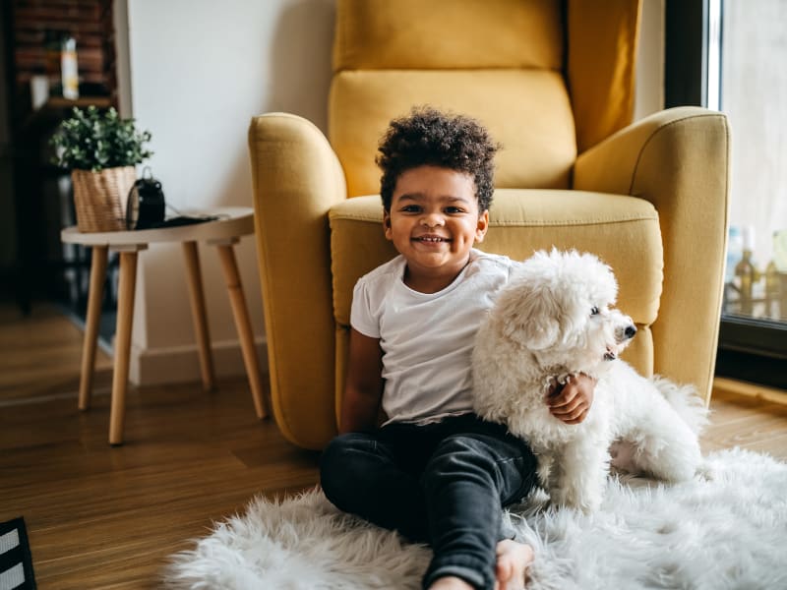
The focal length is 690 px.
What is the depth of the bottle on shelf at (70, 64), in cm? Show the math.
Opposite edges: (67, 36), (71, 100)
Real size ≈ 33.0 cm
Size in pixels = √((71 - 67)² + (100 - 36)²) = 64 px
Depth = focal length × real size / size in pixels = 690 × 33.0 / 64 = 355.8 cm
